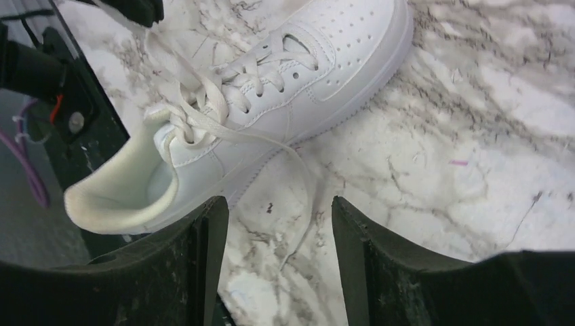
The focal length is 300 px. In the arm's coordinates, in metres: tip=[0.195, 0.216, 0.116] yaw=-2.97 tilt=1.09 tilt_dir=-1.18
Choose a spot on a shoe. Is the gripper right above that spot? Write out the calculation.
Shoe: at (294, 87)
Spot straight below the gripper: (333, 207)
Offset right in the picture ≈ -0.002 m
Offset up in the picture ≈ 0.074 m
Picture right, in the arm's axes = (cos(yaw), sin(yaw)) = (cos(-2.97), sin(-2.97)) = (-0.985, -0.171)
Picture up, in the arm's axes = (-sin(yaw), cos(yaw)) = (0.171, -0.985)
Move = offset right · picture right + offset up · picture up = -0.002 · (-0.985, -0.171) + 0.074 · (0.171, -0.985) = (0.015, -0.073) m
New position = tip + move = (0.195, 0.216) + (0.015, -0.073) = (0.210, 0.143) m
Length of the move = √(0.015² + (-0.073)²) = 0.075 m
Lined up (within 0.02 m)? 0.075 ≥ 0.02, so no
